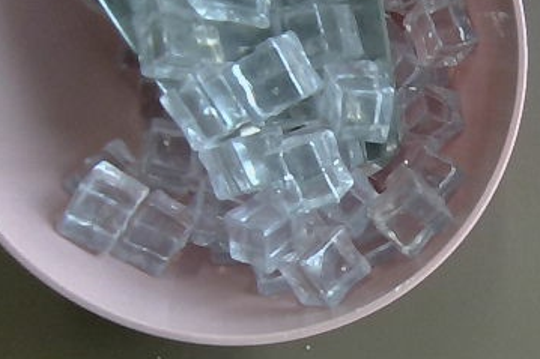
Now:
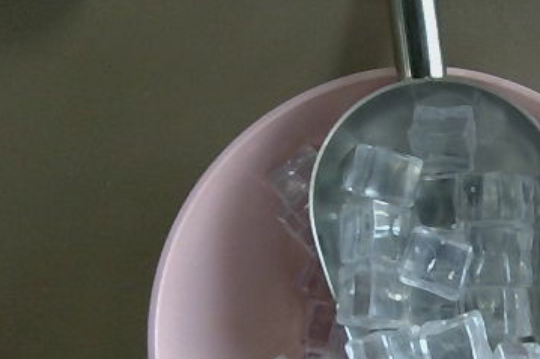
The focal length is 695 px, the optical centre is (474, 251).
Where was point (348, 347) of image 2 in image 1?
[164, 101]
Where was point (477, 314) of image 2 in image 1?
[289, 32]
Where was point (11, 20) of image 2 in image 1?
out of view
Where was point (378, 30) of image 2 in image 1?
out of view
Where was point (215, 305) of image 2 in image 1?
[17, 91]
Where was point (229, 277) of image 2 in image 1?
[24, 59]
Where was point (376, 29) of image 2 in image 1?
out of view
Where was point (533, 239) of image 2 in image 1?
out of view
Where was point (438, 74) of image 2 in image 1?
out of view
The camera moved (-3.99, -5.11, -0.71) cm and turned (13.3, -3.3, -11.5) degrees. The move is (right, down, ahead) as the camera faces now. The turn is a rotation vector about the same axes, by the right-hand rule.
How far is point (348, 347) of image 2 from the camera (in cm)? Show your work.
Match in image 1: (164, 101)
Lens distortion: small
Without the rotation = (164, 101) rotated by (-13.3, 3.3, 11.5) degrees = (238, 214)
Parallax in y = 214 - 347 = -133 px
Pixels from centre = 214 - 251 = -37 px
Depth = (focal length · move down - pixels from centre · move ahead) / parallax = (695 · (-5.11) - (-37) · (-0.71)) / (-133) = (-3551.45 - 26.27) / (-133) = -3577.72 / (-133) = 26.9 cm
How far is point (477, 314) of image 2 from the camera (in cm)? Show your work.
Match in image 1: (289, 32)
Lens distortion: small
Without the rotation = (289, 32) rotated by (-13.3, 3.3, 11.5) degrees = (368, 174)
Parallax in y = 174 - 314 = -140 px
Pixels from centre = 174 - 251 = -77 px
Depth = (focal length · move down - pixels from centre · move ahead) / parallax = (695 · (-5.11) - (-77) · (-0.71)) / (-140) = (-3551.45 - 54.67) / (-140) = -3606.12 / (-140) = 25.8 cm
